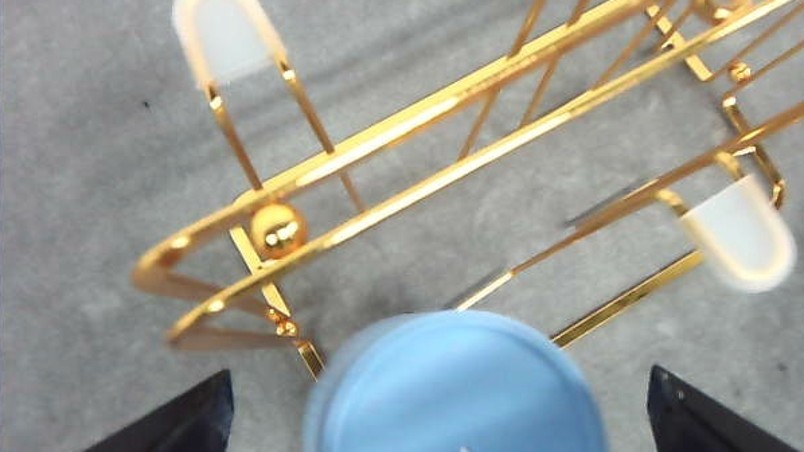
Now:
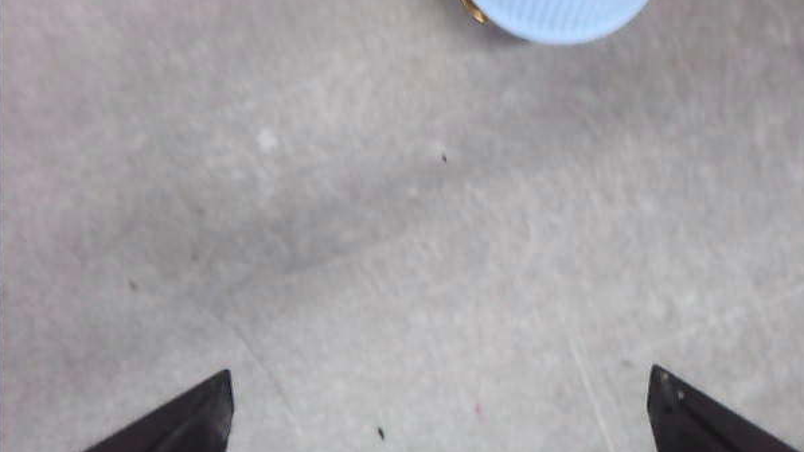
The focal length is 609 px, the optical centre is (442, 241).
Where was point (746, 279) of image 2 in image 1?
out of view
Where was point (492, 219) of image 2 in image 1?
out of view
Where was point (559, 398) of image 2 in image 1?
out of view
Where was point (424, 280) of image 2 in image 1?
out of view
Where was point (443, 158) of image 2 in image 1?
out of view
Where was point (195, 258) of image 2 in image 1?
out of view
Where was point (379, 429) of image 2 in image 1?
out of view
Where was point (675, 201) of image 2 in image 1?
out of view
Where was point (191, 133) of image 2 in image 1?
out of view
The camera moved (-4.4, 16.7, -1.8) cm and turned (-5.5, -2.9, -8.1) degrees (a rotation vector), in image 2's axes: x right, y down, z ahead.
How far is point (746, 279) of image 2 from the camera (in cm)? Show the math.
Same point in image 1: out of view, so can't triangulate
Depth ≈ 28.6 cm
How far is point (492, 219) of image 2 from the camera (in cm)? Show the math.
Same point in image 1: out of view, so can't triangulate
Depth ≈ 28.2 cm
